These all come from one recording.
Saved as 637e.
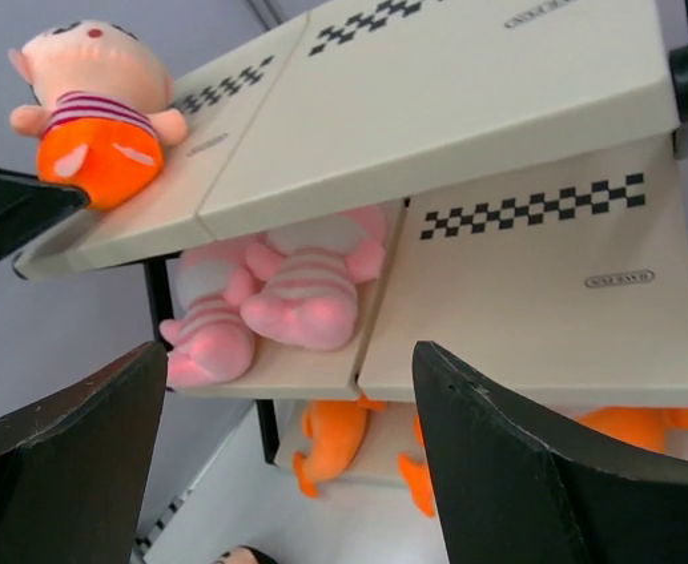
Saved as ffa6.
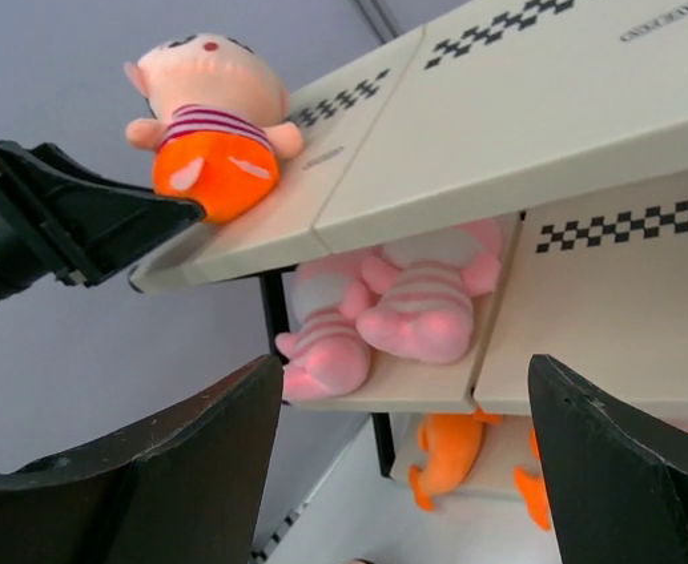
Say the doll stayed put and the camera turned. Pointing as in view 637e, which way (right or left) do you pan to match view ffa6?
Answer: Left
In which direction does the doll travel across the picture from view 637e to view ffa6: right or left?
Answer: Right
